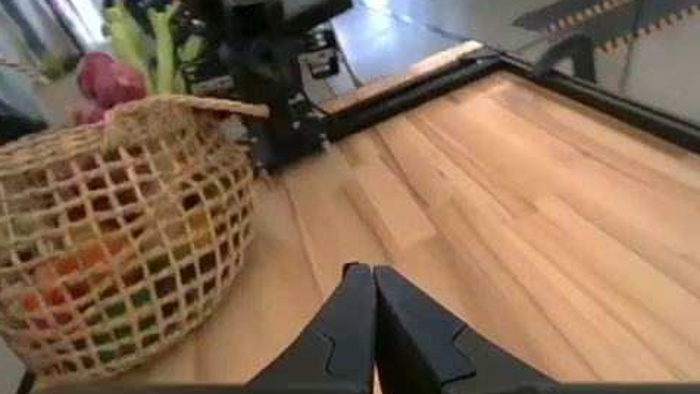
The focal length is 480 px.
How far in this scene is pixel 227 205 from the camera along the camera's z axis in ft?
1.625

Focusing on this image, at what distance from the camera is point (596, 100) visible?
59.1cm

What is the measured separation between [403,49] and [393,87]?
3.113 metres

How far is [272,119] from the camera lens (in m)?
0.725

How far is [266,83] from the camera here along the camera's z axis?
50.3 centimetres

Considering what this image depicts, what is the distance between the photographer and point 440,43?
3599 millimetres

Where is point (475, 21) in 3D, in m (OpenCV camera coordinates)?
(0.972, -1.366, 3.752)

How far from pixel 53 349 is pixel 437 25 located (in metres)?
4.001

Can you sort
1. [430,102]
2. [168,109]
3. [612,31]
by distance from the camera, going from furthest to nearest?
[612,31] → [430,102] → [168,109]

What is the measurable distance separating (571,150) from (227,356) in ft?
1.395

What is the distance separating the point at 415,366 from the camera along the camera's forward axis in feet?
0.230

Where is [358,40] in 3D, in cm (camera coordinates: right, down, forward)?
(6.8, -143.9, 440.0)

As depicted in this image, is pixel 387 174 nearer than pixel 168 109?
No

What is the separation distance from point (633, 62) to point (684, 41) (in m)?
0.268

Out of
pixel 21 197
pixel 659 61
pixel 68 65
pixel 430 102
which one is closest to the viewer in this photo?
pixel 21 197

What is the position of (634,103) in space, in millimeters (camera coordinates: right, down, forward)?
(321, -105, 549)

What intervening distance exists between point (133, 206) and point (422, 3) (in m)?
4.788

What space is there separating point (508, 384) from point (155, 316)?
443 mm

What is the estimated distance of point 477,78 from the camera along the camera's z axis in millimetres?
777

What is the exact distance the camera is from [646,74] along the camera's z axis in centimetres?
230.6

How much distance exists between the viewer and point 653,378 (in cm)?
30.9

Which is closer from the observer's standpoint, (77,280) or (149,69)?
(77,280)

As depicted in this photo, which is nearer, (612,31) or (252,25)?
(252,25)
